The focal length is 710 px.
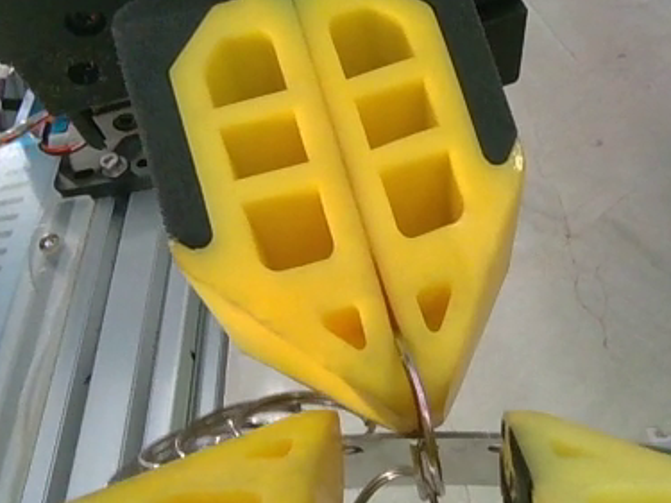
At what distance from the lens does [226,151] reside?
0.098m

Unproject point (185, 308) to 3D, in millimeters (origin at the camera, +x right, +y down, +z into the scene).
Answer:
(-66, 25, 327)

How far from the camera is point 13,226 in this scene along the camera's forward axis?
38.4cm

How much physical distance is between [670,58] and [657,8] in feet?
0.131

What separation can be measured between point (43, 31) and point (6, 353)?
252 mm

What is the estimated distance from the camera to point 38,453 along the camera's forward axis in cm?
30.6

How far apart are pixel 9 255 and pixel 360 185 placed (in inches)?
12.69

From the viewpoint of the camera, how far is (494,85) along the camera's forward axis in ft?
0.320

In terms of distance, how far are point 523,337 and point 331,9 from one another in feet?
0.666

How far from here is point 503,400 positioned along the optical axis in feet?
0.869

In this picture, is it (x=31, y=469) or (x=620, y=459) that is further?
(x=31, y=469)

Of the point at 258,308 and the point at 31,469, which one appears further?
the point at 31,469

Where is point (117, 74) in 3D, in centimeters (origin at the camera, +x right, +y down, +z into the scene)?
(-4.0, -3.3, 13.2)

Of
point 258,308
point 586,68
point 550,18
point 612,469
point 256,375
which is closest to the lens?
point 612,469

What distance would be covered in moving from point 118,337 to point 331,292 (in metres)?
0.255

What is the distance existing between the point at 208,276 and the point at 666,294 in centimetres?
22.7

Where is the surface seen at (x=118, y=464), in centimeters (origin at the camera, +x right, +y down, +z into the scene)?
(-8.4, 8.3, 29.5)

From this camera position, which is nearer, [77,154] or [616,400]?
[616,400]

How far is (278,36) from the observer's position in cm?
10.0

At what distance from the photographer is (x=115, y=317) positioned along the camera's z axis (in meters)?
0.335

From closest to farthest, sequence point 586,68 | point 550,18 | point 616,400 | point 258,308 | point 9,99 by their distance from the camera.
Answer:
point 258,308
point 616,400
point 586,68
point 550,18
point 9,99

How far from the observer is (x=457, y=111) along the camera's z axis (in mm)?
97

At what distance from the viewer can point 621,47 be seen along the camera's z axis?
1.125 ft
